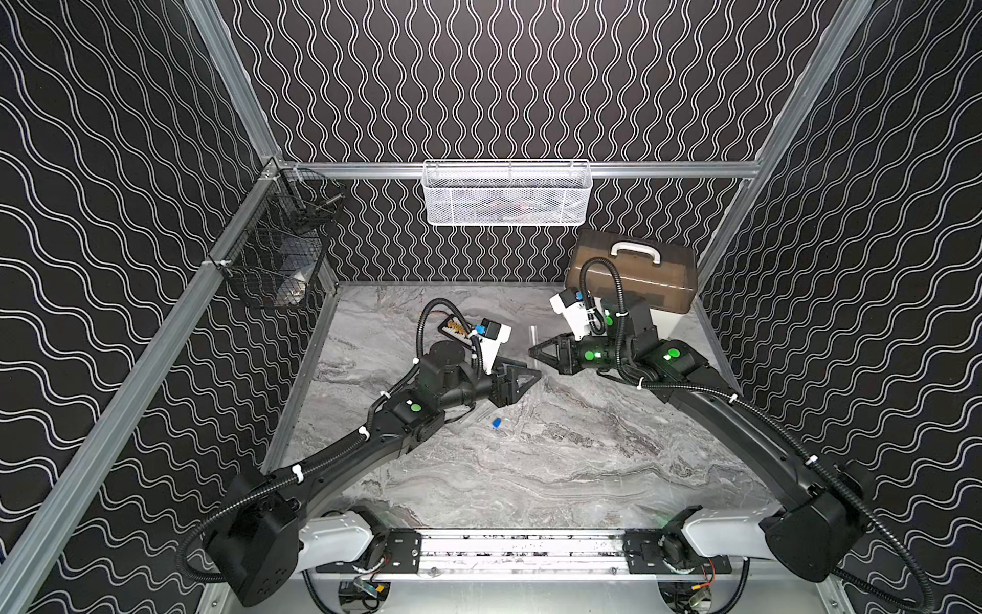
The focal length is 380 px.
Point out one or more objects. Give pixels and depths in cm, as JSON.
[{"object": "aluminium front rail", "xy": [442, 554], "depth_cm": 77.2}]
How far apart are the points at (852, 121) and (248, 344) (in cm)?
130.2
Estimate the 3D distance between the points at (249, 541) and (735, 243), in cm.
124.6
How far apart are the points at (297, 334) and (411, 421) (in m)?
0.674
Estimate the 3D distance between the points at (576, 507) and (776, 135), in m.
0.954
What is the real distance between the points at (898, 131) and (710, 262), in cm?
55.5
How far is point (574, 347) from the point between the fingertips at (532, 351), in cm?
10.2
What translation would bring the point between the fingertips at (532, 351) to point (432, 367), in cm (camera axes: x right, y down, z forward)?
-16.5, 1.2, -16.0
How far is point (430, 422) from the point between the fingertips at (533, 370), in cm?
23.2
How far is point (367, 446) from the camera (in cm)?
51.4
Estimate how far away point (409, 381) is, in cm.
62.6
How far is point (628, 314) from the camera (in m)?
0.554
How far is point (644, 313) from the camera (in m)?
0.565
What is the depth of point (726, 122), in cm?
88.3
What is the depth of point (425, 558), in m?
0.762
